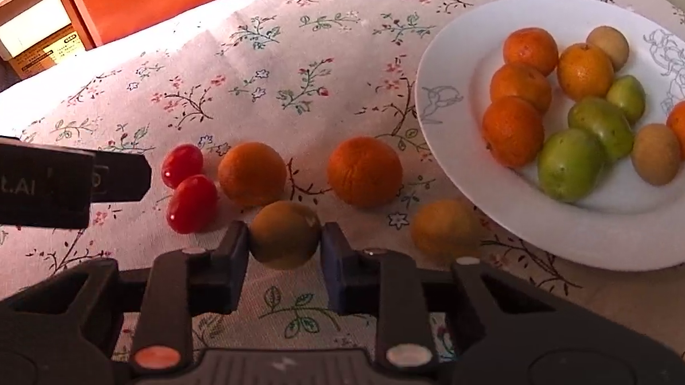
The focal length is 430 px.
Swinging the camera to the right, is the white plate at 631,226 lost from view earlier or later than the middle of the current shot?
Later
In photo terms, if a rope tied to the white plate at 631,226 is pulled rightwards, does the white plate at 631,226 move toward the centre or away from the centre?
Away from the centre
